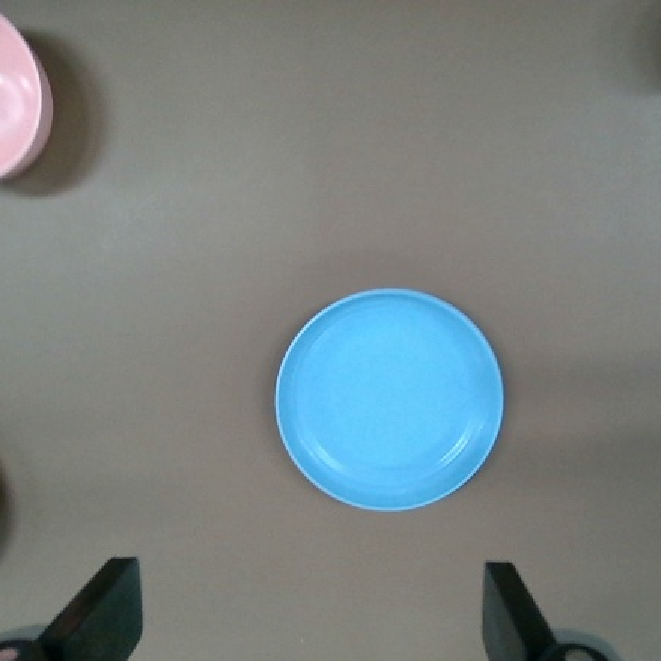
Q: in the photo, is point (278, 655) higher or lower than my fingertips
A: lower
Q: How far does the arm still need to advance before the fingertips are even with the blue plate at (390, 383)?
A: 36.3 centimeters
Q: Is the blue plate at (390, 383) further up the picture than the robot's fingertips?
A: yes
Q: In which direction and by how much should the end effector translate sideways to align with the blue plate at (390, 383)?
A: 4.5 centimeters to the right
